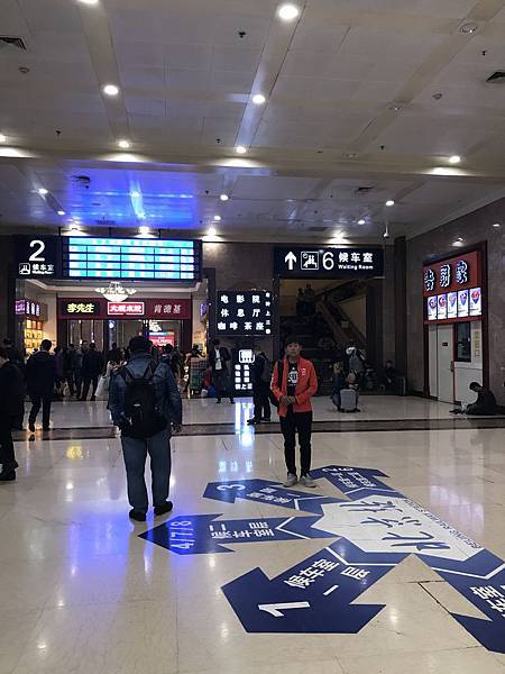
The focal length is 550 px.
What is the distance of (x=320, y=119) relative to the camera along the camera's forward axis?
7395 millimetres

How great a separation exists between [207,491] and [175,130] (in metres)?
5.21

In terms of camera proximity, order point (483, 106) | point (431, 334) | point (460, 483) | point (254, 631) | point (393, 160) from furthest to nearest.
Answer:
point (431, 334), point (393, 160), point (483, 106), point (460, 483), point (254, 631)

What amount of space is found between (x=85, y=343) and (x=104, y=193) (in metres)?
11.0

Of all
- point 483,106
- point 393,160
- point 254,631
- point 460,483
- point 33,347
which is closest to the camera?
point 254,631

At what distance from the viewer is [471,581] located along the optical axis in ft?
9.79

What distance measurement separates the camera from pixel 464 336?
12070 millimetres

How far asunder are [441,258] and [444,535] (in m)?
10.1

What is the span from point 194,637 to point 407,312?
13148 millimetres

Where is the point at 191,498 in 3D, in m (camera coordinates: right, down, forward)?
(-0.52, 1.37, 4.65)

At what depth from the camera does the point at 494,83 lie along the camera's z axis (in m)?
6.42

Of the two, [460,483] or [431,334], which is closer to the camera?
[460,483]

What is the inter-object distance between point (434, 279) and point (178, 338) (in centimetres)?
1227

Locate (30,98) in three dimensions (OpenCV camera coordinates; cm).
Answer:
(-274, -294, 675)

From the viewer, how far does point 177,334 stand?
22.9 metres

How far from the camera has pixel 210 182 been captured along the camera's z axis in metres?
10.2

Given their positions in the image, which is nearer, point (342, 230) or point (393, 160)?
point (393, 160)

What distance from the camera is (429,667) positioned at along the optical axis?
220 cm

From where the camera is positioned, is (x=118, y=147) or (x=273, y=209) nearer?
(x=118, y=147)

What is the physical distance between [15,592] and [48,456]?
3.68 metres

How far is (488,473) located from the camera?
5.46 meters

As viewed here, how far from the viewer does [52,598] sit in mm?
2850

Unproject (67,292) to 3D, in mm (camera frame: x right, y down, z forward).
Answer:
(-7133, -1713, 21141)
